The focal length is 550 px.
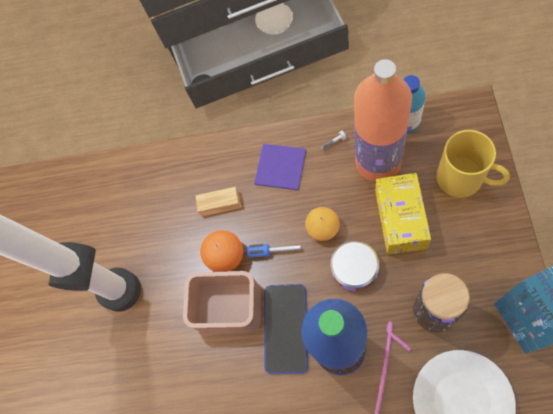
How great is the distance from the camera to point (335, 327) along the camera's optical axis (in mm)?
667

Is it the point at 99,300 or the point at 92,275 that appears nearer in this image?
the point at 92,275

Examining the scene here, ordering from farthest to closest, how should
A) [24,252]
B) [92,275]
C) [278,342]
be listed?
[278,342]
[92,275]
[24,252]

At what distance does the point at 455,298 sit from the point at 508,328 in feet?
0.584

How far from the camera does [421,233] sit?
94.4 cm

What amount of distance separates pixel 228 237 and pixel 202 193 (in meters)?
0.148

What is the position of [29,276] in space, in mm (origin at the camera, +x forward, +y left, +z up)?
(1090, 480, -135)

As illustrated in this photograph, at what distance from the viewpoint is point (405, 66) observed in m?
2.171

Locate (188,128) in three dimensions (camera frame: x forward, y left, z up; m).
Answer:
(2.212, 0.348, 0.312)

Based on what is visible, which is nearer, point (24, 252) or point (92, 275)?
point (24, 252)

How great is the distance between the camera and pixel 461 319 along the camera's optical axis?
0.946 m

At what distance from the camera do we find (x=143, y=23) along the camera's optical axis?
2.428m

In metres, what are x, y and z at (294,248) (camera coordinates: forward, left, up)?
(1.015, -0.033, -0.075)

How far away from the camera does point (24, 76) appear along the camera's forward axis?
95.15 inches

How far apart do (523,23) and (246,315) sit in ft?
5.905

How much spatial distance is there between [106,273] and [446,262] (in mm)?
590

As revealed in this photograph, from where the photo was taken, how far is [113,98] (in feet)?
7.590

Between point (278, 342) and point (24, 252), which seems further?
point (278, 342)

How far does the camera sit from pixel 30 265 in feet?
2.538

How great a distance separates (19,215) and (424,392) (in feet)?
2.785

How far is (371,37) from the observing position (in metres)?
2.239

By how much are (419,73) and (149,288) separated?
152.0 centimetres

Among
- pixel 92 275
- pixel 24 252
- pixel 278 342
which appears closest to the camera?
pixel 24 252
